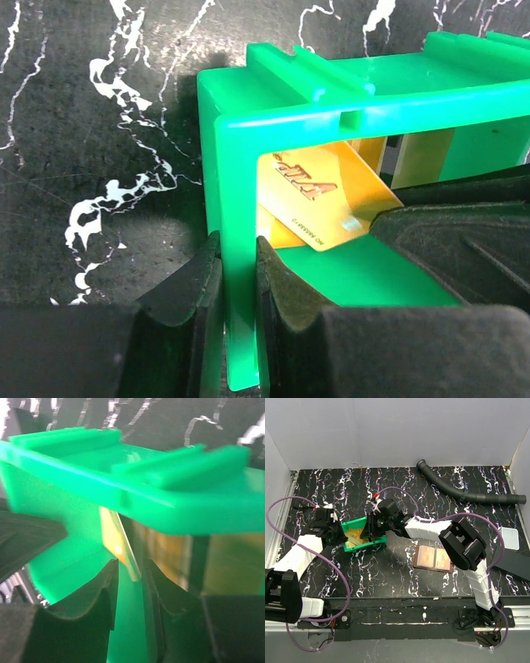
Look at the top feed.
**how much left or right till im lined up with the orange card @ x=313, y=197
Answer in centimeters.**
It comes to 3.6 cm to the right.

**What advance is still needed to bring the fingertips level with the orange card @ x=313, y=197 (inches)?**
About 1.4 in, forward only.

